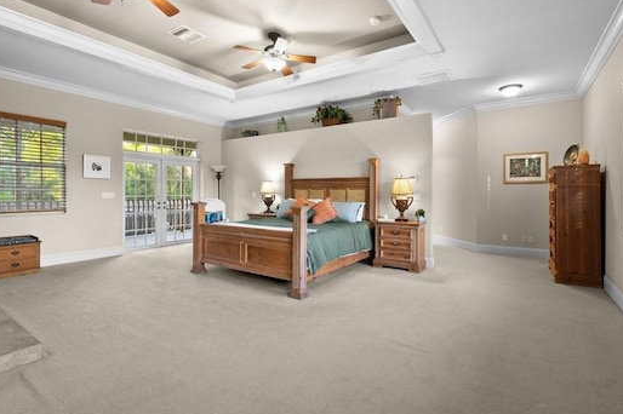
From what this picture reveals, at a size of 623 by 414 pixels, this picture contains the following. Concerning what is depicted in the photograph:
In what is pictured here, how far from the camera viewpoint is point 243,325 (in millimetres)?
2823

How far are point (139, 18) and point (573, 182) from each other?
5572mm

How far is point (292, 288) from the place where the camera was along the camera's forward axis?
3.63 meters

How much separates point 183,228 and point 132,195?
135 centimetres

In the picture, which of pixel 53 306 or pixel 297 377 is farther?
pixel 53 306

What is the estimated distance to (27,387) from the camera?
1.93m

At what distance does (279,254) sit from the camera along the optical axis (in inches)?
150

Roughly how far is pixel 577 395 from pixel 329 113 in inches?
208

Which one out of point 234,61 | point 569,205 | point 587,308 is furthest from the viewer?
point 234,61

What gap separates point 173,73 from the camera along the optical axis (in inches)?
187

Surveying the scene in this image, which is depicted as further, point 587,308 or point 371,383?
point 587,308

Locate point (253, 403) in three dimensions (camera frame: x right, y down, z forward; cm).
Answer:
(-31, 106, 178)

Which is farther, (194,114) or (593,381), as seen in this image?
(194,114)

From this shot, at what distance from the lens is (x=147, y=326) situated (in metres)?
2.79

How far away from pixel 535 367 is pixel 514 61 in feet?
12.2

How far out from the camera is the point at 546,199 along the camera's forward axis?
18.0 feet

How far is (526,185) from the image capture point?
5626 millimetres

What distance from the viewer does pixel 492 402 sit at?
1.76 meters

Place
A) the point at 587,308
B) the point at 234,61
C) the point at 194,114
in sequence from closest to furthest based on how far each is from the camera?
the point at 587,308 → the point at 234,61 → the point at 194,114

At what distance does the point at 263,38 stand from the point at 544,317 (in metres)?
4.33

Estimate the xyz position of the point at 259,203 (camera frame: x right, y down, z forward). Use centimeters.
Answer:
(-116, -8, 729)

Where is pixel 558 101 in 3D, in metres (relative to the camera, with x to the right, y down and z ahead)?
(4.17, -1.80, 5.30)

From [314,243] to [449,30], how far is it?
2779 mm
